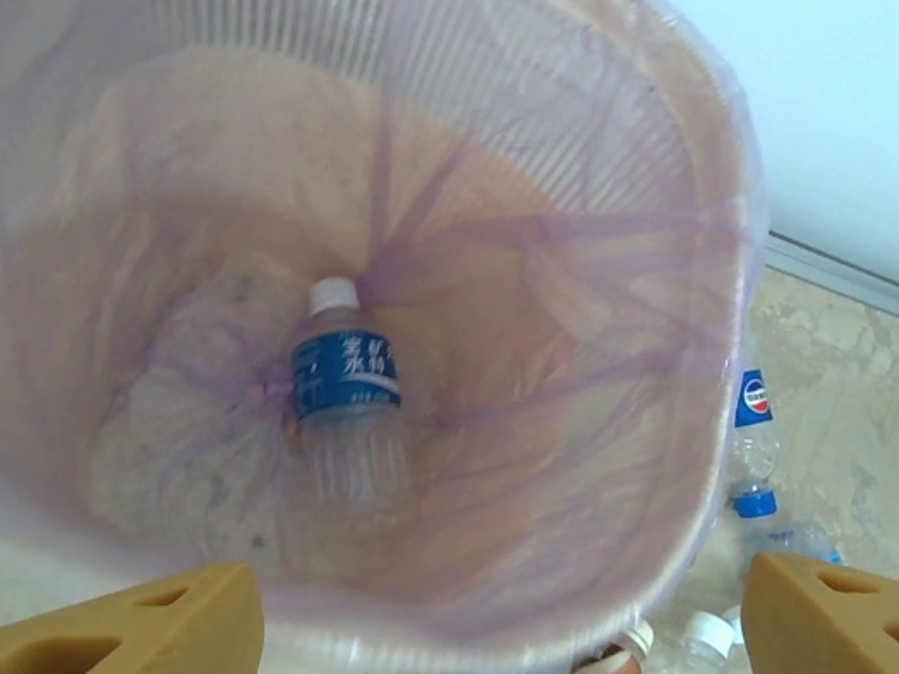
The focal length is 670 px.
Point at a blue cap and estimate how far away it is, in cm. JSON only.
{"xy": [755, 505], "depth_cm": 52.3}
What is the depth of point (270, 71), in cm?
29.3
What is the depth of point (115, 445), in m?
0.402
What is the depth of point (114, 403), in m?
0.408
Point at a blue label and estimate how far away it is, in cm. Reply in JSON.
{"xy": [343, 367], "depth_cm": 40.2}
